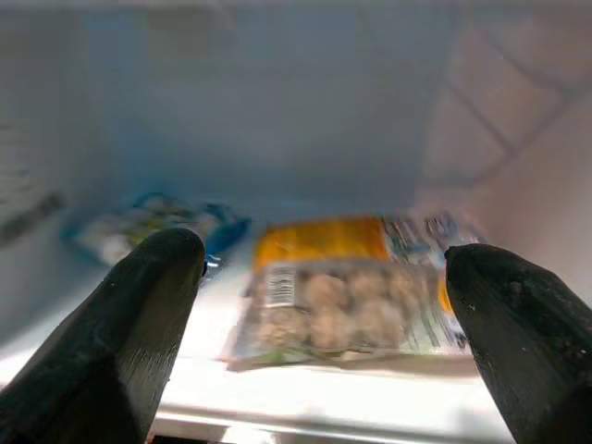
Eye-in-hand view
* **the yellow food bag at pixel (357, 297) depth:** 9.0 inches
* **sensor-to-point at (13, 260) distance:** 9.9 inches
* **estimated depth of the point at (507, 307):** 2.8 inches
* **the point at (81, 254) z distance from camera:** 11.7 inches
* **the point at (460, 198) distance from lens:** 12.4 inches
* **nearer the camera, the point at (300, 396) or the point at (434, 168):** the point at (300, 396)
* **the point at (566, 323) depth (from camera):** 2.4 inches
